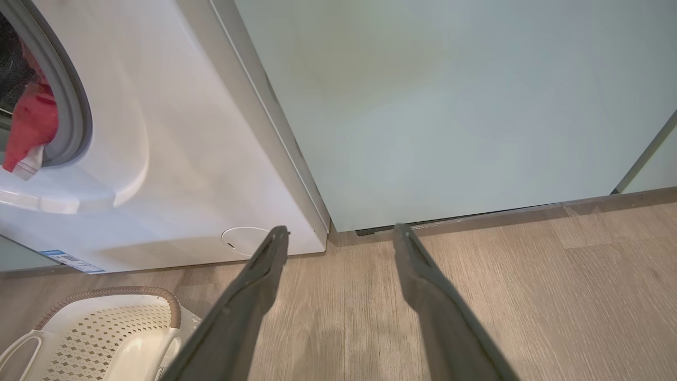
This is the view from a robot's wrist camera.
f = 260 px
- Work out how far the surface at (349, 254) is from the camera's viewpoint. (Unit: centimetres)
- Close to 49.5 centimetres.
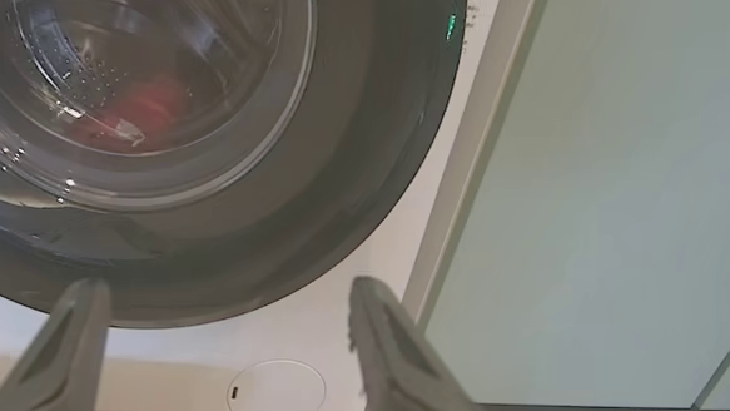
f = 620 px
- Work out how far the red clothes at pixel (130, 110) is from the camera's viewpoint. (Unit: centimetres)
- Close to 50.5 centimetres.
